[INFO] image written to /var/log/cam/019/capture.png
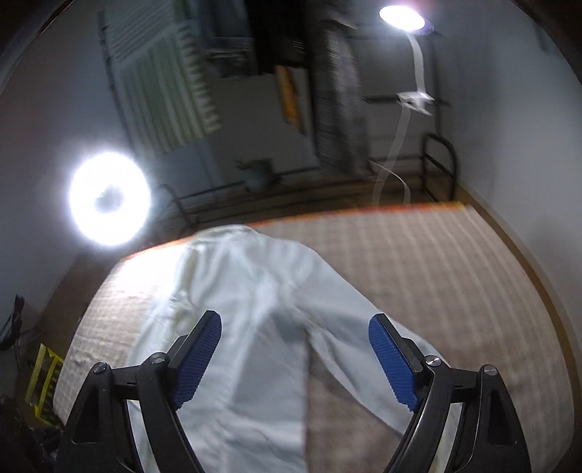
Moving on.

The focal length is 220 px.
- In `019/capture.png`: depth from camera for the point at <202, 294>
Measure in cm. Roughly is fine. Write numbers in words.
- forty centimetres
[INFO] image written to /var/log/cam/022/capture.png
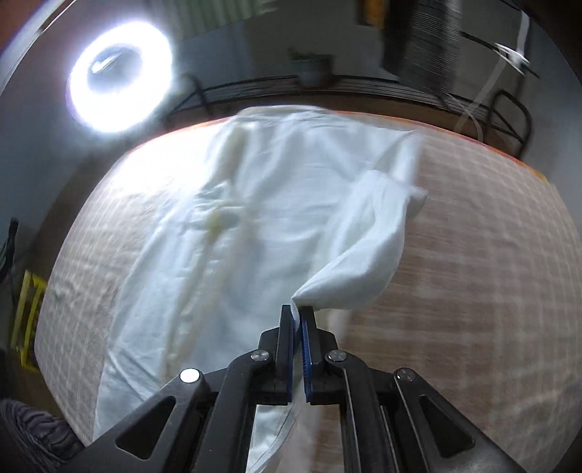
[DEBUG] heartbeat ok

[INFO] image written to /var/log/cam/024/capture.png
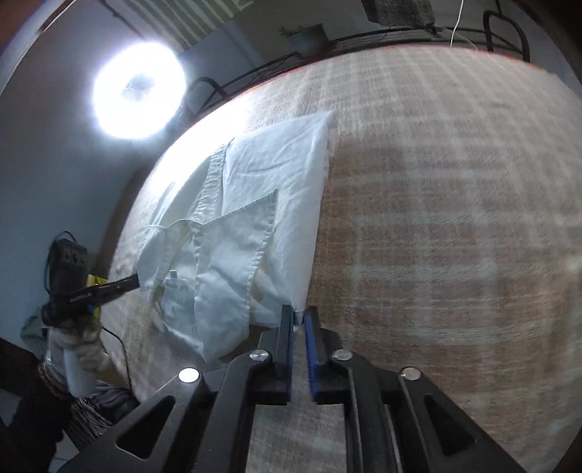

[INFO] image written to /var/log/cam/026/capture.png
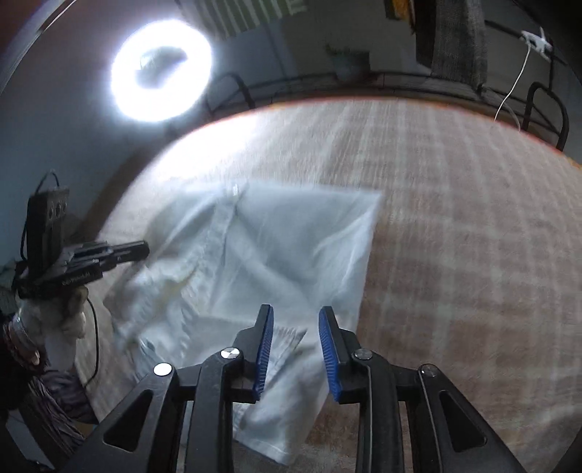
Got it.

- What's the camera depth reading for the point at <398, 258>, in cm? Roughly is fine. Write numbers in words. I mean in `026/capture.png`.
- seventeen centimetres
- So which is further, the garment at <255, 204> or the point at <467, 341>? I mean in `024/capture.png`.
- the garment at <255, 204>
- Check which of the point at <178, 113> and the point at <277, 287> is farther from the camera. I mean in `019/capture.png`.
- the point at <178, 113>
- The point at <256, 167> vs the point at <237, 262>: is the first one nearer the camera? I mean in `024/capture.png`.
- nope
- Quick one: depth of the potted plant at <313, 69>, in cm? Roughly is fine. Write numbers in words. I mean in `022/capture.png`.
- fifty-six centimetres
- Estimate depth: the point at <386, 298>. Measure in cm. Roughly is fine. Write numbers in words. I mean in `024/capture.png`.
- thirteen centimetres
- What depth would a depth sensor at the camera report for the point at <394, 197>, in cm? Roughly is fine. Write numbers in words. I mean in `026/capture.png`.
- twenty centimetres
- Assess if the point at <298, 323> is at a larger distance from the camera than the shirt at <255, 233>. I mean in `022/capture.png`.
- nope
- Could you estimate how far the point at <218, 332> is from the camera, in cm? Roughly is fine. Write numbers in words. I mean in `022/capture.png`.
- eighteen centimetres
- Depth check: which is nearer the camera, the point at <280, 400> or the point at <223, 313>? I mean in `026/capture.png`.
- the point at <280, 400>
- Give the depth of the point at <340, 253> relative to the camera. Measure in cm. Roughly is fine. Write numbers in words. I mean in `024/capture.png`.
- sixteen centimetres
